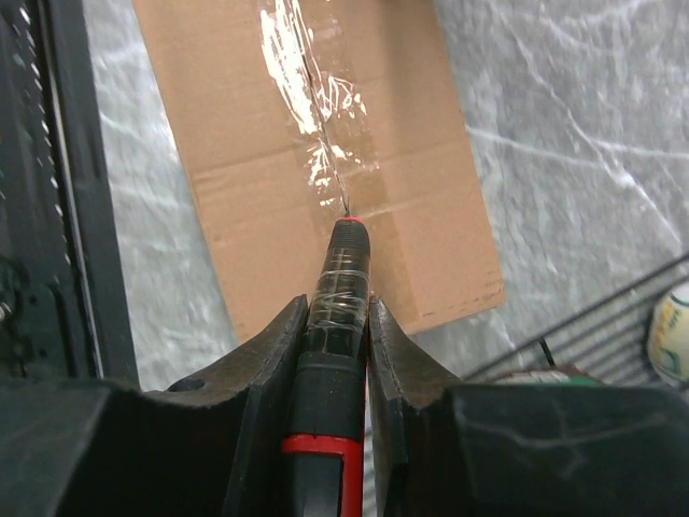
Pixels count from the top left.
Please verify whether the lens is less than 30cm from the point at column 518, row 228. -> nope
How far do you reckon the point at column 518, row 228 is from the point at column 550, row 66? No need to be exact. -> I'd say 14cm.
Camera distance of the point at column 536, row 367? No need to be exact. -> Its depth is about 36cm.
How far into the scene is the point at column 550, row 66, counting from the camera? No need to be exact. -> I'd say 36cm.
